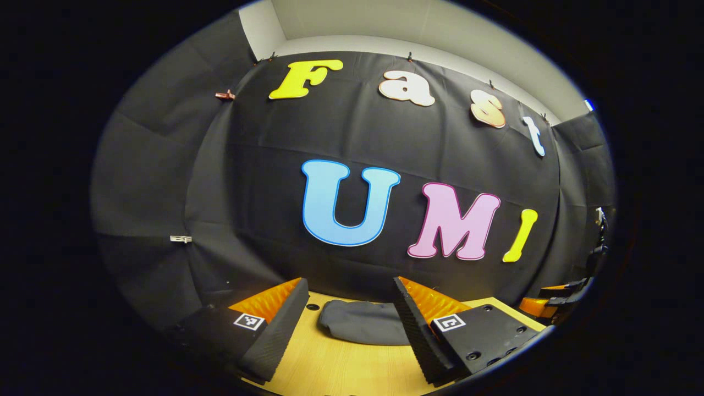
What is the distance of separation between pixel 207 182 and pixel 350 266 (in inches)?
27.04

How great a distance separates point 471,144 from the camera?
54.1 cm

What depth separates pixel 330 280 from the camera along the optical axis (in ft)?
2.092

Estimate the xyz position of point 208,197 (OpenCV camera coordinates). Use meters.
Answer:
(-0.582, -0.018, 0.537)

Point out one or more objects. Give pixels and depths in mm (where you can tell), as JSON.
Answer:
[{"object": "dark grey garment", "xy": [363, 323], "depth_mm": 483}, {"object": "wooden table", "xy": [341, 365]}]

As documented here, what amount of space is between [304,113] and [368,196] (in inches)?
17.34

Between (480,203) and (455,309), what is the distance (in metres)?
0.617

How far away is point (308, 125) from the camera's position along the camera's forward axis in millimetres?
586

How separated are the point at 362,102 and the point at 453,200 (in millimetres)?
539

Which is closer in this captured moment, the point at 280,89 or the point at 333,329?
the point at 333,329

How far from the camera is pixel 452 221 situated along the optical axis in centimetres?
53.2

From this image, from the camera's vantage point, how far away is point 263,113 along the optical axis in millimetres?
594

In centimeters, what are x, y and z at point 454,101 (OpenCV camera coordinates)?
(46.1, -51.5, 57.4)

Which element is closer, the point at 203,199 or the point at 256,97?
the point at 203,199

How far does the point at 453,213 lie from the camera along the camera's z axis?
53.2 centimetres

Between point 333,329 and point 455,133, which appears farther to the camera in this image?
point 455,133

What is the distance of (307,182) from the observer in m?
0.570

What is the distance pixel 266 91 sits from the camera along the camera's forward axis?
608 millimetres
